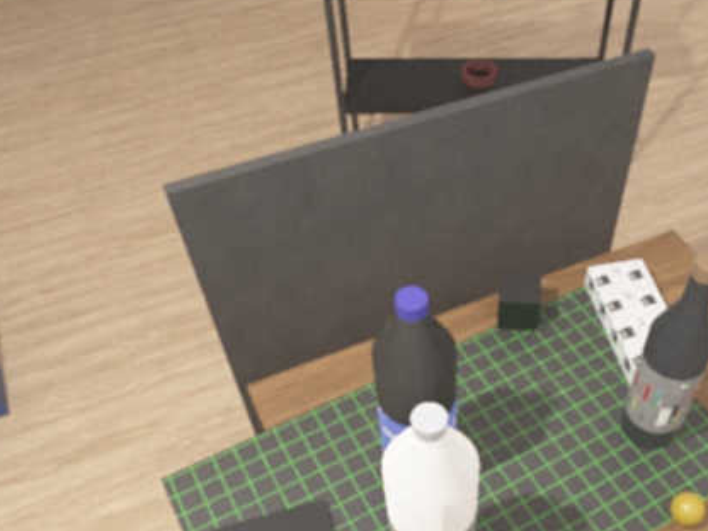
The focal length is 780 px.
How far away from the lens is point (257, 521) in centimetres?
91.2

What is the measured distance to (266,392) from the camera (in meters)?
1.056

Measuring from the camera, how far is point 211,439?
185.2 cm

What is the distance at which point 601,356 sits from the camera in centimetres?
104.1

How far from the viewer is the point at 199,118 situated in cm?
275.4

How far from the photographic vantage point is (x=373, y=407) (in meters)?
1.019

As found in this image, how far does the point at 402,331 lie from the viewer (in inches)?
29.21
